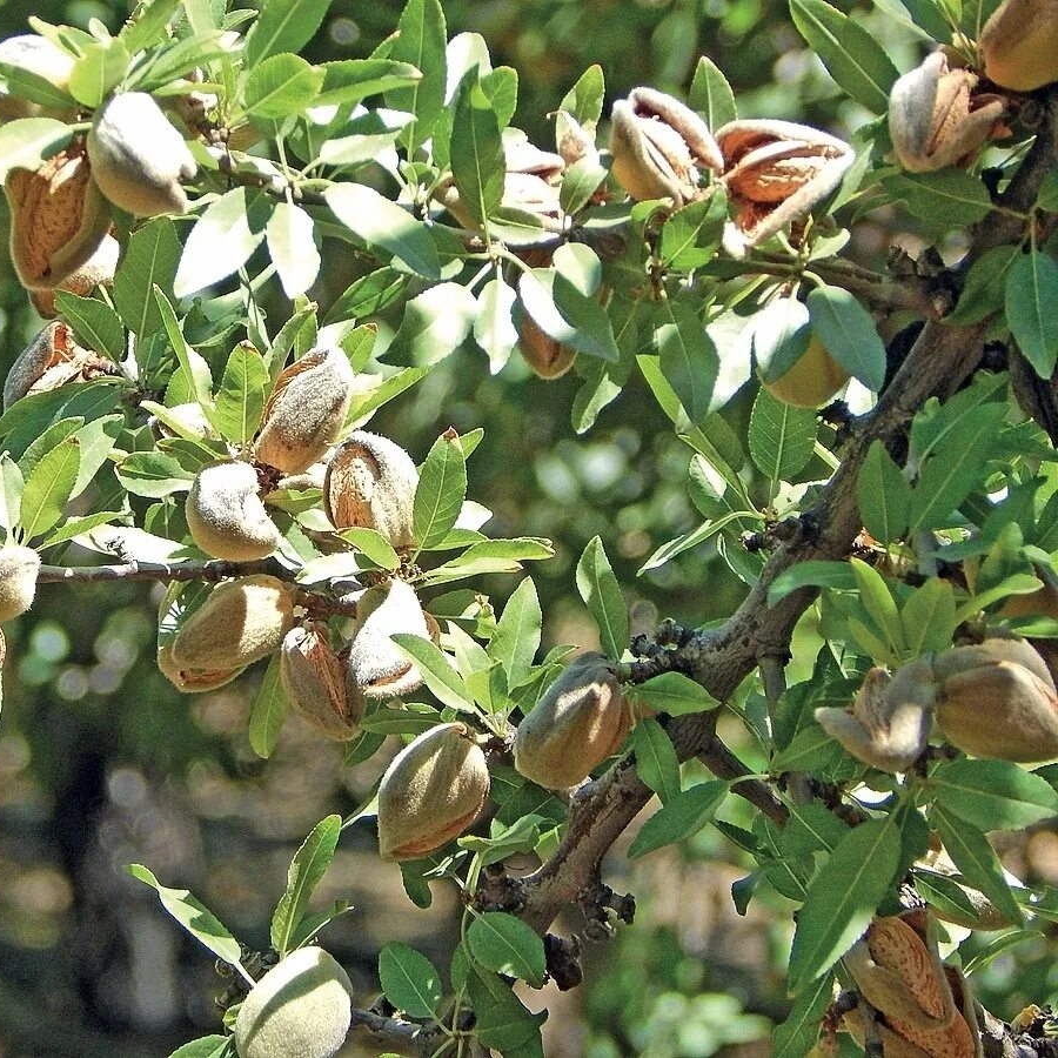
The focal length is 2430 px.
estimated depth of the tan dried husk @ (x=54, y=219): 0.728 metres.
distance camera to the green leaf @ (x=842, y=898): 0.674 metres.
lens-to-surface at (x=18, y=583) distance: 0.743 metres.
